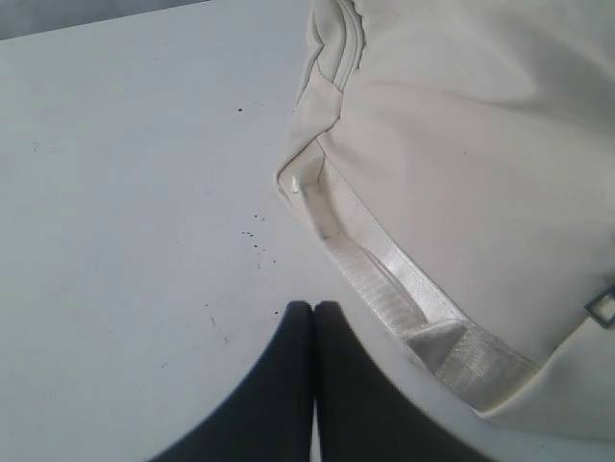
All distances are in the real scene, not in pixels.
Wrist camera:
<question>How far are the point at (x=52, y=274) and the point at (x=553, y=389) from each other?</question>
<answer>~29.2 cm</answer>
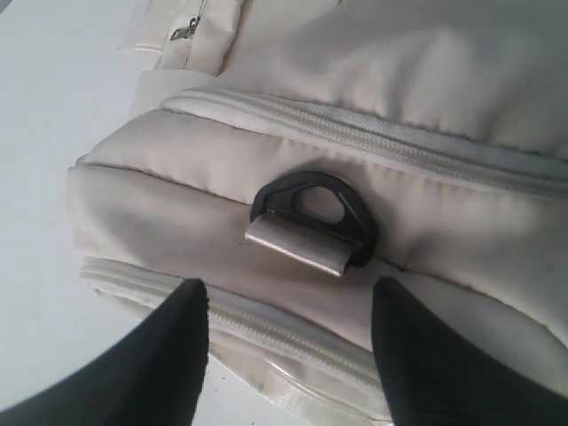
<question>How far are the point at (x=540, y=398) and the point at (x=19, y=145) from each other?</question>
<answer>~51.8 cm</answer>
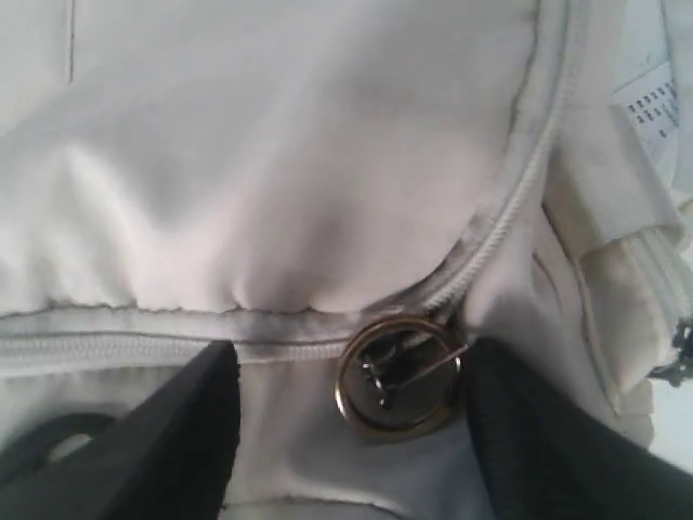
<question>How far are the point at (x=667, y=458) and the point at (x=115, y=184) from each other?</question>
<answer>~24.7 cm</answer>
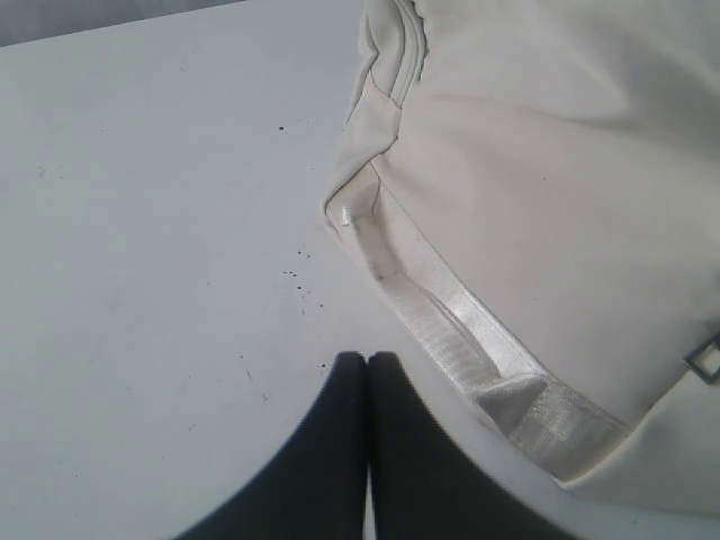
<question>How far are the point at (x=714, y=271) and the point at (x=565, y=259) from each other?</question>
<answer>~4.8 cm</answer>
